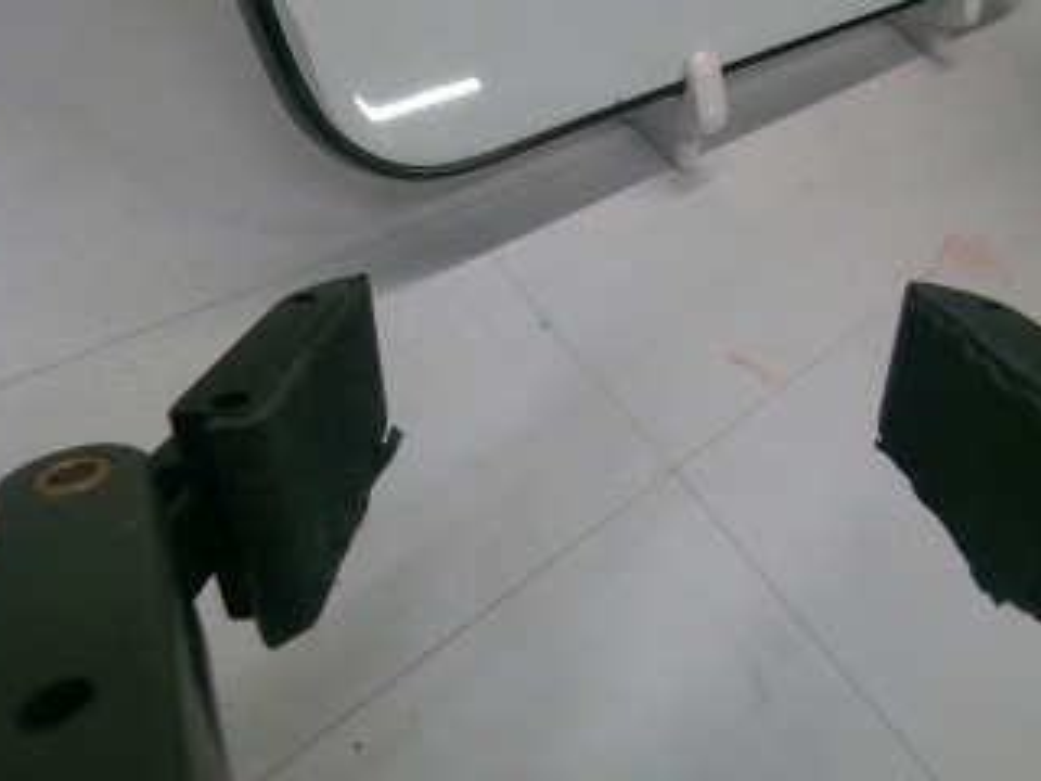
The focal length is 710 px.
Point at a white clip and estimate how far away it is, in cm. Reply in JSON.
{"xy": [675, 122], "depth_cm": 21.7}
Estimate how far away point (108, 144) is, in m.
0.177
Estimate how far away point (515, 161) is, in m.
0.213
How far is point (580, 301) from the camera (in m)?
0.192
